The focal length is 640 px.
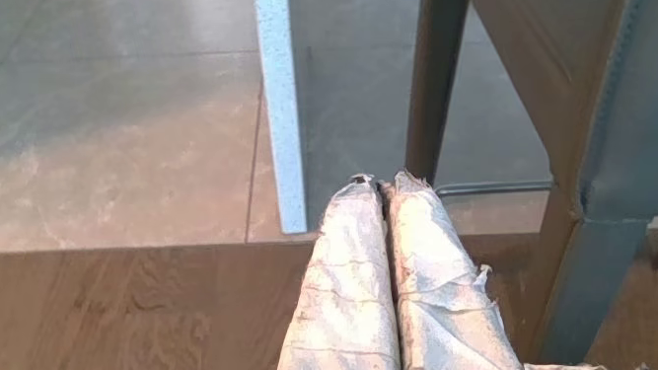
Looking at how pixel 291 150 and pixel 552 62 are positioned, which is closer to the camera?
pixel 552 62

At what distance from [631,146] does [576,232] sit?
60 millimetres

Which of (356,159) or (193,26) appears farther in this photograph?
(193,26)

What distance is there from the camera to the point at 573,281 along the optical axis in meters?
0.342

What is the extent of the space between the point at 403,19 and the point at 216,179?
70.2 centimetres

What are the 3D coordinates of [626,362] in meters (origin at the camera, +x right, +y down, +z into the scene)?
(0.412, 0.247, 0.871)

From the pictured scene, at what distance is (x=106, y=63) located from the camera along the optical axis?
4.935 feet

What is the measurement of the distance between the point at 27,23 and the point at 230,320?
1.148m

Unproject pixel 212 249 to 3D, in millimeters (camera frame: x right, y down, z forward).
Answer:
(-192, 106, 1044)

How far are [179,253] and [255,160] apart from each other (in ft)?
0.848

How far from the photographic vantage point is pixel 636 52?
0.252 m

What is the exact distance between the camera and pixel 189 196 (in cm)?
114.3

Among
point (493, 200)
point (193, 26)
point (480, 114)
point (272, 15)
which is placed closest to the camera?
point (272, 15)

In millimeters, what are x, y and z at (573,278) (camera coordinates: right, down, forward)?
(131, 51, 341)

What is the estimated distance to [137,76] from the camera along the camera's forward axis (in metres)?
1.455

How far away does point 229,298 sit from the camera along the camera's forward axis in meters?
0.966

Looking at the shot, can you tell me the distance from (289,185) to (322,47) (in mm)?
619

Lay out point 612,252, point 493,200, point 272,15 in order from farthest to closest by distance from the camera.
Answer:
point 493,200 → point 272,15 → point 612,252

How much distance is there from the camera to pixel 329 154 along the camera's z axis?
1.222 m

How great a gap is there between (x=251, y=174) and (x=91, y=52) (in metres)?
0.629

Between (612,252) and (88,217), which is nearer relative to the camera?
(612,252)

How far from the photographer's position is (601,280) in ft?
1.125

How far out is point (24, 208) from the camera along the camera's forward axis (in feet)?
3.711
